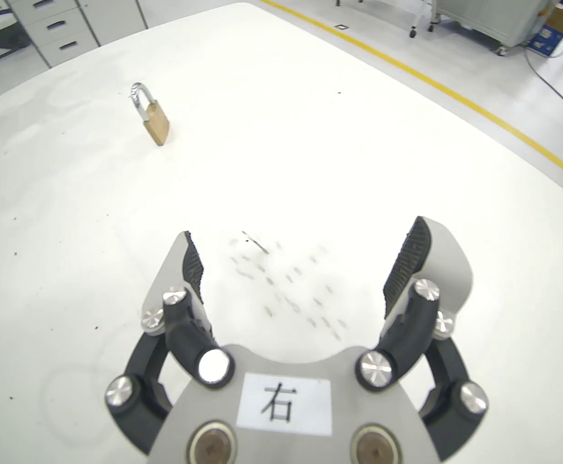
Question: Depth reading at the key at [257, 244], in metres?
Answer: The estimated depth of the key at [257, 244] from the camera is 0.200 m.

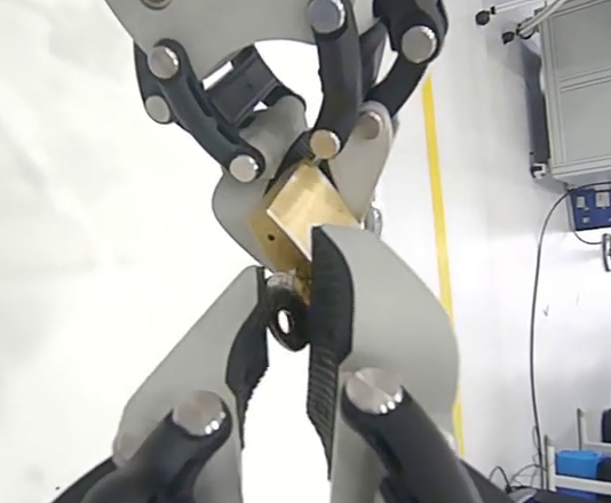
Question: Depth reading at point [73, 250], in metres?
Answer: The estimated depth of point [73, 250] from the camera is 0.276 m.

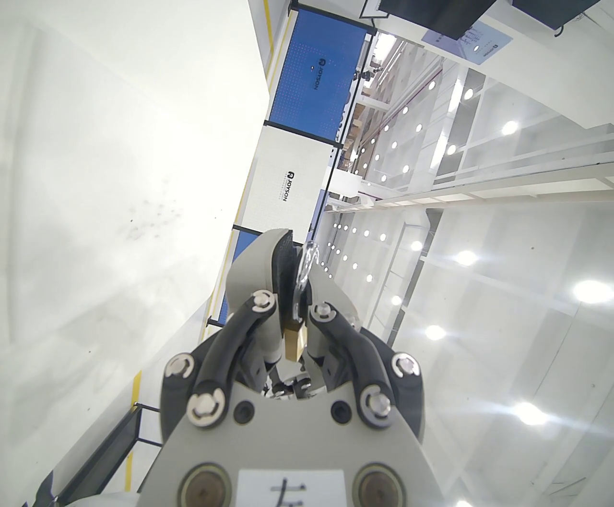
Question: Depth reading at point [396, 216], in metres?
Answer: The estimated depth of point [396, 216] from the camera is 7.601 m.

